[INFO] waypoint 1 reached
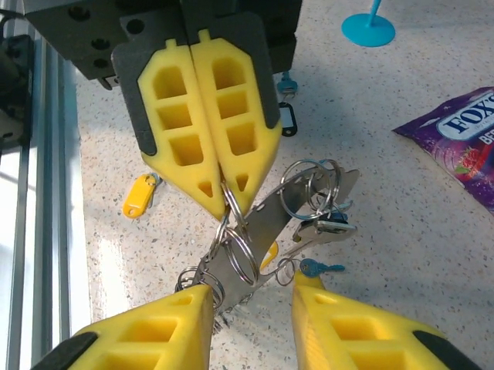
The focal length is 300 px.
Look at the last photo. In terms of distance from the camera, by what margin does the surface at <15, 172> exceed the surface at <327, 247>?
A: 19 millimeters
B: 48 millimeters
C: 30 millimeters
B
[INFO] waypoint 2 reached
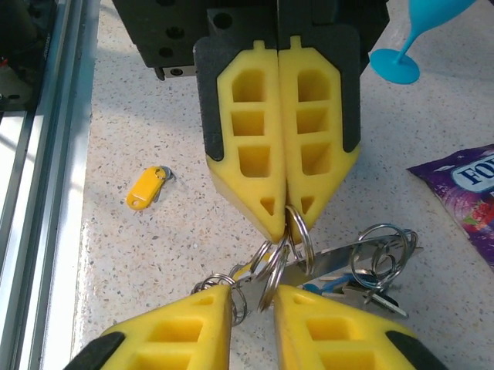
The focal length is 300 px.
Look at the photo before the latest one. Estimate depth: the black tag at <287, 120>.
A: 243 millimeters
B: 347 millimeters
B
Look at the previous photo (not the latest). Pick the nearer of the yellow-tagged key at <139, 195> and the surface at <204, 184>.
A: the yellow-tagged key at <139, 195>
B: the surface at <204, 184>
B
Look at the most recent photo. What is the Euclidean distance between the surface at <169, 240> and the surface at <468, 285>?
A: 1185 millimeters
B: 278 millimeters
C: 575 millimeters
B
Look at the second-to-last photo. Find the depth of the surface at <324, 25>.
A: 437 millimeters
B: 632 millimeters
A
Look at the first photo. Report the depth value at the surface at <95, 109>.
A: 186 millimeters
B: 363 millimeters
B
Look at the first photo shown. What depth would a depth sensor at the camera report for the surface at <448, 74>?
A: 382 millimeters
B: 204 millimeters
A
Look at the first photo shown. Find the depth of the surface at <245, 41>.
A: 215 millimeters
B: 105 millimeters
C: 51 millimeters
B
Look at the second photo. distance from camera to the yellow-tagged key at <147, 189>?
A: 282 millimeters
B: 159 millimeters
A
